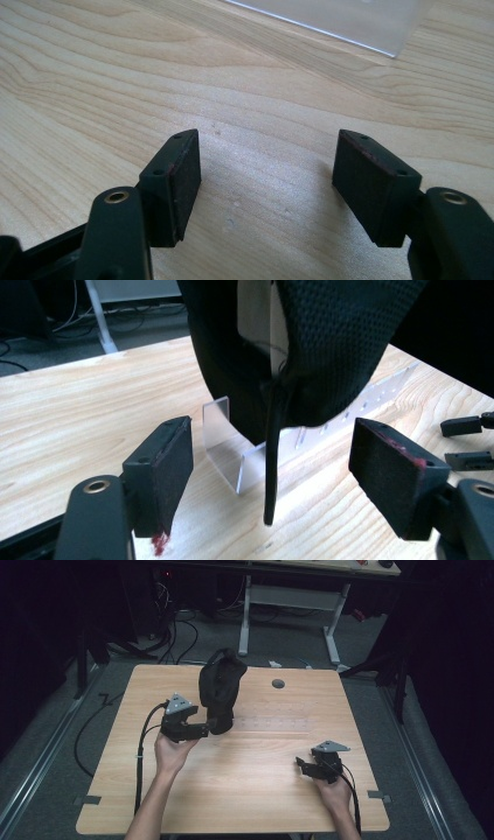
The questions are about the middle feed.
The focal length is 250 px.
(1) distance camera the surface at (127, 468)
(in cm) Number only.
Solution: 6.9
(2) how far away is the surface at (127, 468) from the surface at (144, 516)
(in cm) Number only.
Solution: 1.5
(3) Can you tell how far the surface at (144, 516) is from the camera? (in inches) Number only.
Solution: 2.9
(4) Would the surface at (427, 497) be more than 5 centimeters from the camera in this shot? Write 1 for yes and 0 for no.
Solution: 1
